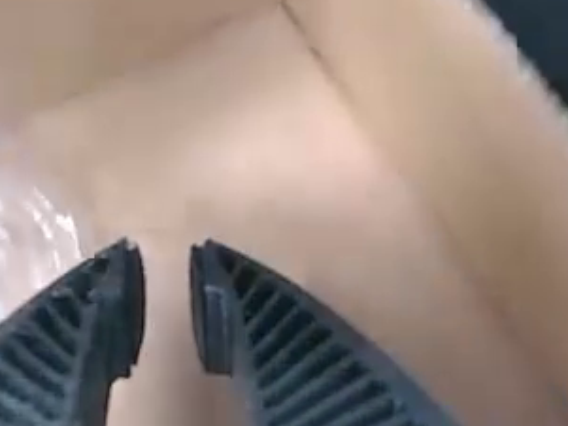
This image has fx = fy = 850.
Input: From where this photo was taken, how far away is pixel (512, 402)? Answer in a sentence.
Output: Looking through the camera, pixel (512, 402) is about 14.9 cm away.
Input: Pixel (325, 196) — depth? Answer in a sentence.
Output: From the lens, pixel (325, 196) is about 16.1 cm away.
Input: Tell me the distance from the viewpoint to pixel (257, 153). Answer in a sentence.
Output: The distance from the camera to pixel (257, 153) is 16.4 cm.
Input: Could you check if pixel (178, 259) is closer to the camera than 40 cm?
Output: yes
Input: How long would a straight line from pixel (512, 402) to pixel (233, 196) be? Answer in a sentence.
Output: The distance separating pixel (512, 402) and pixel (233, 196) is roughly 6.1 cm.
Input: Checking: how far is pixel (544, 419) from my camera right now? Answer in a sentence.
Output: Measured from the camera, pixel (544, 419) is 14.8 cm away.
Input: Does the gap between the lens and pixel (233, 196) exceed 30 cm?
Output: no
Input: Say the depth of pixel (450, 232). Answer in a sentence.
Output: The distance between the lens and pixel (450, 232) is 15.5 cm.
